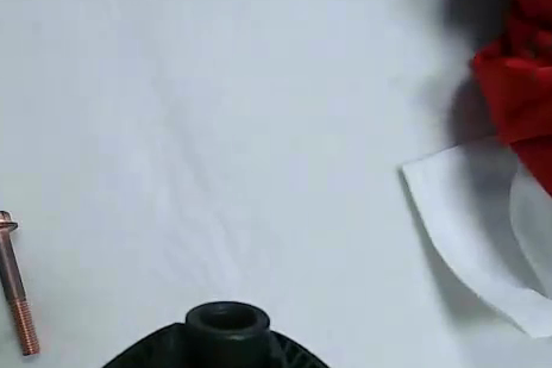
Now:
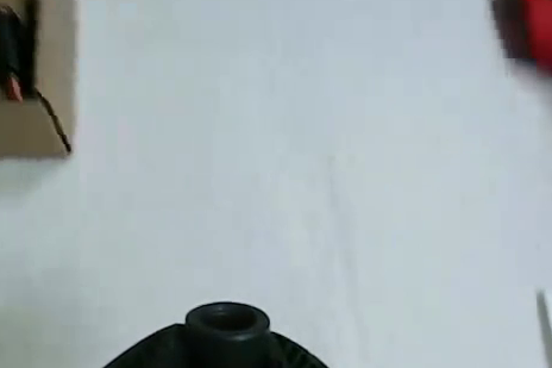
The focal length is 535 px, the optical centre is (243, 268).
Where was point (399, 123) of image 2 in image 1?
[226, 29]
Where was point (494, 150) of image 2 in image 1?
[329, 29]
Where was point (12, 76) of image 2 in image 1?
out of view
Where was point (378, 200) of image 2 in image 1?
[227, 123]
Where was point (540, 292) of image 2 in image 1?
[399, 169]
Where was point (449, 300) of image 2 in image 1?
[316, 204]
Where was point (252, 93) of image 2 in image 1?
[67, 44]
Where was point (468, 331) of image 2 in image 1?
[339, 228]
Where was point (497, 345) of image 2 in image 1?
[368, 232]
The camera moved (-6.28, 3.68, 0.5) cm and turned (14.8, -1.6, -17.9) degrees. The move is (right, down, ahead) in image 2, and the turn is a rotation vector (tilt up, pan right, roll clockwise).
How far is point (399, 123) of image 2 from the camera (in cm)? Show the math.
In image 1: (226, 29)
Lens distortion: small
Corrected for the turn = (226, 29) rotated by (-14.8, 1.6, 17.9) degrees = (290, 186)
Parallax in x = 290 − 399 = -109 px
Pixels from centre = 290 − 243 = 47 px
Depth = (focal length × move right − pixels from centre × move ahead) / parallax = (535 × (-6.28) − 47 × 0.5) / (-109) = (-3359.8 − 23.5) / (-109) = -3383.3 / (-109) = 31.0 cm
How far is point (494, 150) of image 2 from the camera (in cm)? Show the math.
In image 1: (329, 29)
Lens distortion: small
Corrected for the turn = (329, 29) rotated by (-14.8, 1.6, 17.9) degrees = (382, 214)
Parallax in x = 382 − 494 = -112 px
Pixels from centre = 382 − 243 = 139 px
Depth = (focal length × move right − pixels from centre × move ahead) / parallax = (535 × (-6.28) − 139 × 0.5) / (-112) = (-3359.8 − 69.5) / (-112) = -3429.3 / (-112) = 30.6 cm
